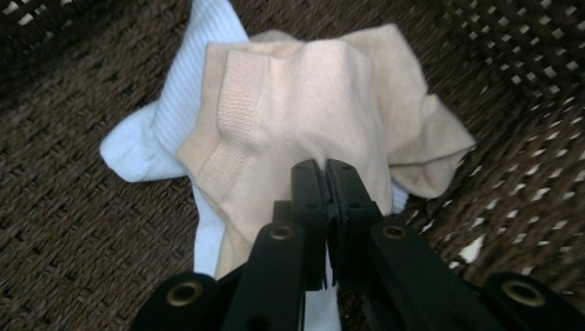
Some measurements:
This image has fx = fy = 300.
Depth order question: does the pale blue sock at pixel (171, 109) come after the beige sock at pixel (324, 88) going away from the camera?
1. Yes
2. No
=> 1
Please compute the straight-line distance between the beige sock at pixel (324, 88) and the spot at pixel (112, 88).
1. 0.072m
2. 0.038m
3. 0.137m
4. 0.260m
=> 3
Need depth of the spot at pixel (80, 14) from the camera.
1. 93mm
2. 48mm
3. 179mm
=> 3
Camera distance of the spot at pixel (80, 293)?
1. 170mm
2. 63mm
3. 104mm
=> 1
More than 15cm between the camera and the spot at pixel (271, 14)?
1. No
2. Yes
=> 2
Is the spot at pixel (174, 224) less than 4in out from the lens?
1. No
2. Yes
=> 1
